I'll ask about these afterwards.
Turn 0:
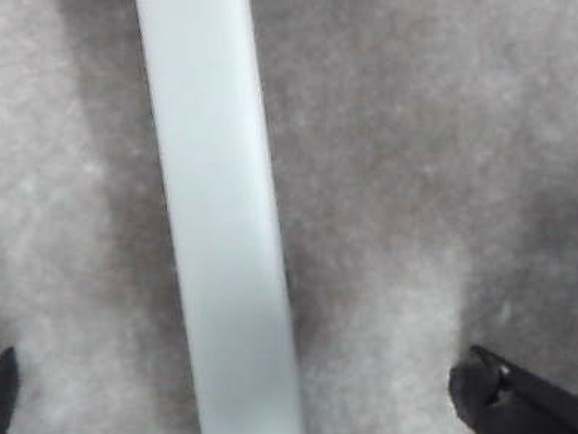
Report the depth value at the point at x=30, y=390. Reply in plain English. 134 millimetres or so.
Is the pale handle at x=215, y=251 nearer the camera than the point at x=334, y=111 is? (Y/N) Y.
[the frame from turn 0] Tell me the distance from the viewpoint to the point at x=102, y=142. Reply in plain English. I'd say 138 millimetres.
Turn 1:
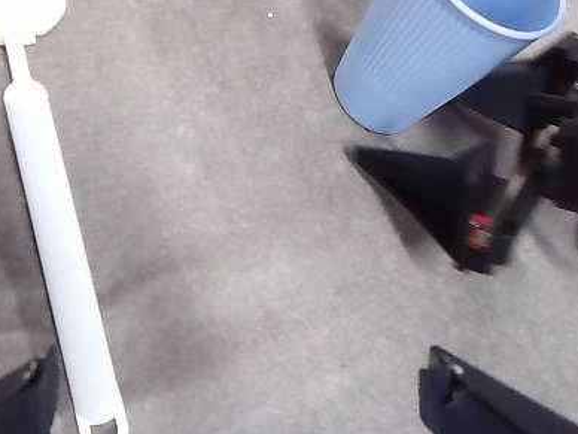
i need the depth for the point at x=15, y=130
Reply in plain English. It's 294 millimetres away.
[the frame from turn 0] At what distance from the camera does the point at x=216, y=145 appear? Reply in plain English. 119 millimetres or so.
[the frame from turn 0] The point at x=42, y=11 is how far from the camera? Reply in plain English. About 139 millimetres from the camera.
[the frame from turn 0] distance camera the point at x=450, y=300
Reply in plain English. 141 millimetres.
